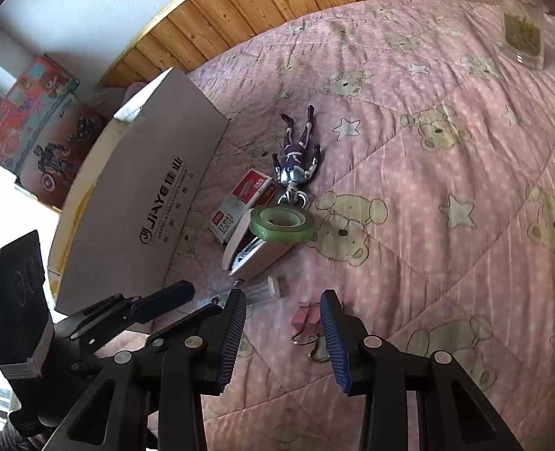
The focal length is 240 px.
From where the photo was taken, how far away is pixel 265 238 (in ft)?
0.541

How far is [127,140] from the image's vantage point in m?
0.199

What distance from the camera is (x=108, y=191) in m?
0.188

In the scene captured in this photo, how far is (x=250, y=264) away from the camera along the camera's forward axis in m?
0.182

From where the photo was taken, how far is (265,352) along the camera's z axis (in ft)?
0.534

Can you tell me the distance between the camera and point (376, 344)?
0.240 feet

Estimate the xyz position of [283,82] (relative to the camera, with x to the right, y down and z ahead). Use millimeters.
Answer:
(8, -204, 303)

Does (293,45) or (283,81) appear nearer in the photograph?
(283,81)

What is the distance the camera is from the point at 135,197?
215 mm

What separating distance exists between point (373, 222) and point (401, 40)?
287mm

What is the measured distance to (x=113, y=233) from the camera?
7.69 inches

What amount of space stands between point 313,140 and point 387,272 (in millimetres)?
145

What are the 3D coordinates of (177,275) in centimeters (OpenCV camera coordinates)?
(-11.0, 5.4, 24.6)

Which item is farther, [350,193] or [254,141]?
[254,141]

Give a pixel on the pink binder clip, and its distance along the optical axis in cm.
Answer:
[305,320], 15.9 cm

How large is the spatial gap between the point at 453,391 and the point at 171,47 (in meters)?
0.855

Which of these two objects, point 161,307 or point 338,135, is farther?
point 338,135

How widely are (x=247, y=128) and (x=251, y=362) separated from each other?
10.43 inches
